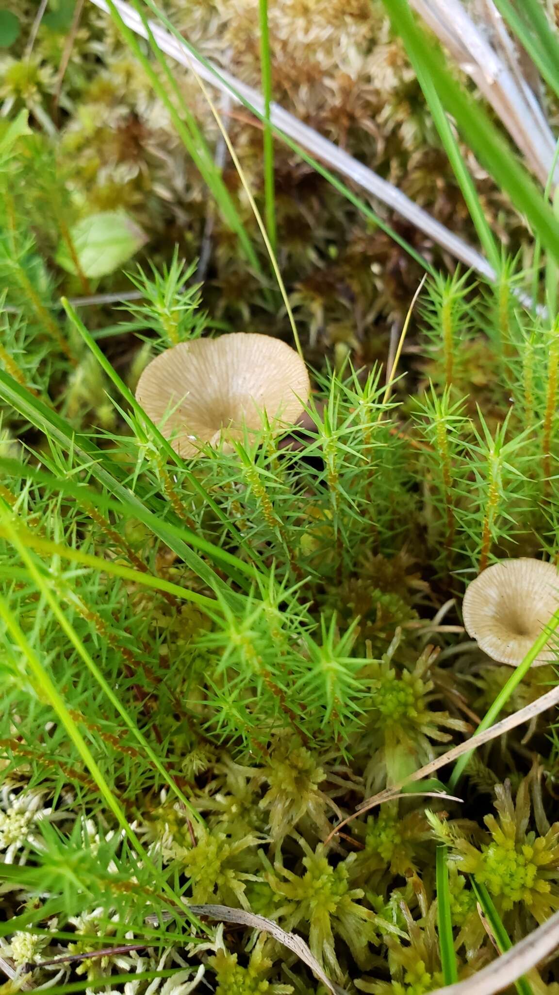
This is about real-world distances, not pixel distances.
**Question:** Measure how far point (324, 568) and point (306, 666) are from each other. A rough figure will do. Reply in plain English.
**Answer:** My estimate is 4 centimetres.

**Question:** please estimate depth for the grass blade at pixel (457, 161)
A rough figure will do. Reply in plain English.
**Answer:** 15 centimetres from the camera.

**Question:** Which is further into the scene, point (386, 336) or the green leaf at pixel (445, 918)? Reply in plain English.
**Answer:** Point (386, 336) is deeper.

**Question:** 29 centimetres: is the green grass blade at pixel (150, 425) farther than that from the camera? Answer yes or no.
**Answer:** no

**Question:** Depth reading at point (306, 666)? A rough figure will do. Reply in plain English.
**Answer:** The camera is 13 centimetres from point (306, 666).

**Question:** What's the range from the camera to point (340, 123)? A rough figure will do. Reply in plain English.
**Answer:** About 21 centimetres.

